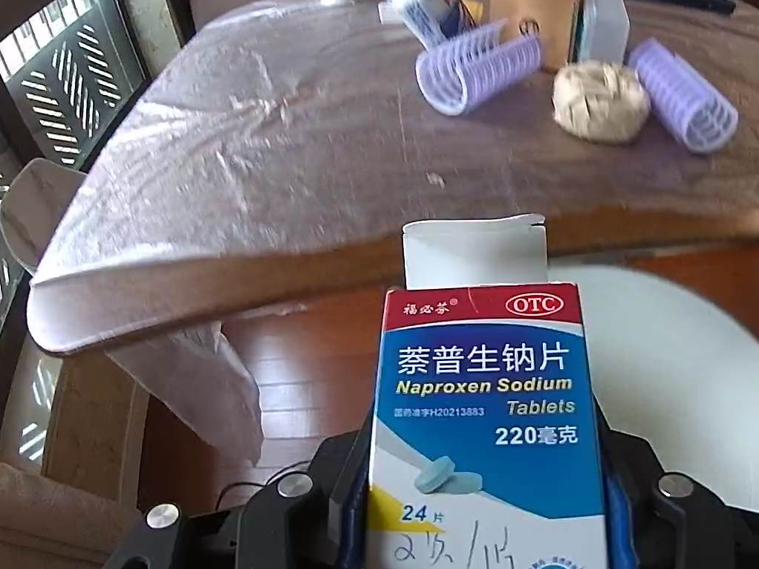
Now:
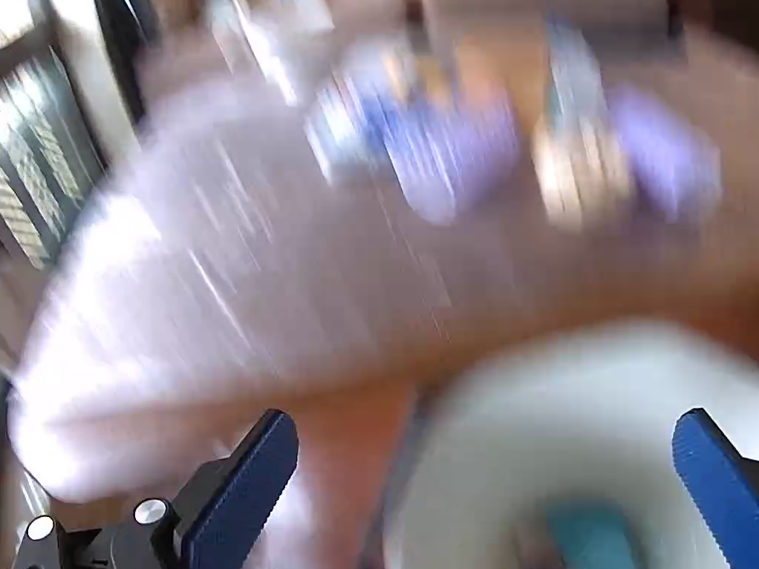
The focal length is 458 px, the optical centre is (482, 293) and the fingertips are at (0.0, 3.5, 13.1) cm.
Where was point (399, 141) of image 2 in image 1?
[426, 44]
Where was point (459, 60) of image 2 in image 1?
out of view
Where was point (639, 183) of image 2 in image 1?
[656, 110]
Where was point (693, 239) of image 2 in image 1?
[699, 165]
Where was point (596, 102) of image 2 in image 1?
[619, 35]
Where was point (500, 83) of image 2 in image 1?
[532, 10]
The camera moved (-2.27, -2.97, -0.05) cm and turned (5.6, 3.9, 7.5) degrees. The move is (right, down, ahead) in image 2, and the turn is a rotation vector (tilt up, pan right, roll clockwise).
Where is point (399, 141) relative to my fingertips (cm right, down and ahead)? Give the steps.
Match in image 1: (426, 44)
Lens distortion: too large to triangulate
Depth ≈ 26.2 cm
Right of the camera ≈ -4.9 cm
Down from the camera ≈ -9.2 cm
From the fingertips = (right, down, depth) − fingertips = (-4.9, -9.2, 26.2) − (0.0, 3.5, 13.1) = (-4.9, -12.7, 13.1) cm
Between the fingers? no
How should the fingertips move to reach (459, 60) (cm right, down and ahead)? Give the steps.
Match in image 1: out of view, so can't triangulate
Depth ≈ 26.7 cm
Right of the camera ≈ -1.5 cm
Down from the camera ≈ -15.0 cm
From the fingertips = (right, down, depth) − fingertips = (-1.5, -15.0, 26.7) − (0.0, 3.5, 13.1) = (-1.5, -18.5, 13.6) cm
Between the fingers? no
